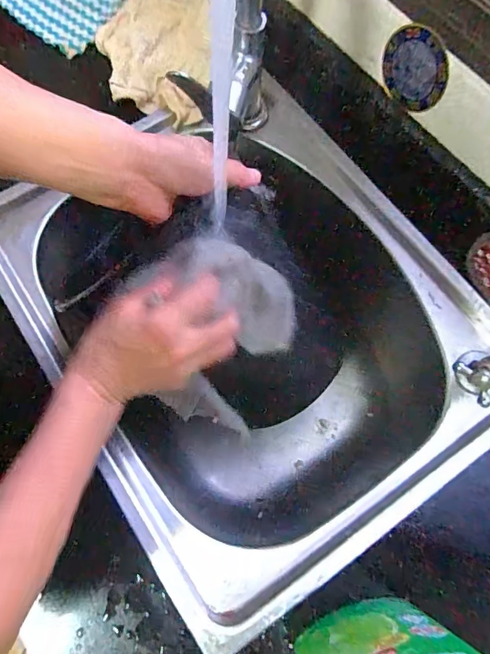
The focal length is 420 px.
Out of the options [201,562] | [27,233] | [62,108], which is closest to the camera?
[62,108]

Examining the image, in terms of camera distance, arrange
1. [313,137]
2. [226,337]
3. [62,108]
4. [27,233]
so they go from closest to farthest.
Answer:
[62,108] → [226,337] → [27,233] → [313,137]

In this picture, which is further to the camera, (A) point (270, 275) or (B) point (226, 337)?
(A) point (270, 275)

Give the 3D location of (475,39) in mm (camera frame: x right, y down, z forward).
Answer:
(193, -241, 379)

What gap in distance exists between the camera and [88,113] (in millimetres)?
269

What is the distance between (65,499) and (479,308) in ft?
1.317

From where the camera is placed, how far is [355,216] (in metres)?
0.487

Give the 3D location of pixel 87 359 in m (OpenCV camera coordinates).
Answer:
(-0.111, 0.024, 0.288)

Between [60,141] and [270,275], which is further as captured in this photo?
[270,275]

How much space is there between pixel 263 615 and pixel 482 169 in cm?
44.9

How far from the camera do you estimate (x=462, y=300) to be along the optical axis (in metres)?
0.434

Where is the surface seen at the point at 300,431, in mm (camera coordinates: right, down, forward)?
(73, 143, 570)

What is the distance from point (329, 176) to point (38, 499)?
17.01 inches

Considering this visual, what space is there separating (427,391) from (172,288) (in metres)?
0.385

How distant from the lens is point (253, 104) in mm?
510

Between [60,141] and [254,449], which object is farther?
[254,449]

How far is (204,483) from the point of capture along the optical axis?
1.727 feet

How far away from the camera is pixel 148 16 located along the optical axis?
54.3cm

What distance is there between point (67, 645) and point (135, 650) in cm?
5.6

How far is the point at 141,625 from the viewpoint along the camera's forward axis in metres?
0.337

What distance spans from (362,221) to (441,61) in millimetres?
156

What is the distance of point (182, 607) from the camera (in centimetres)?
33.7

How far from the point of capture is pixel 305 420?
57.6 centimetres
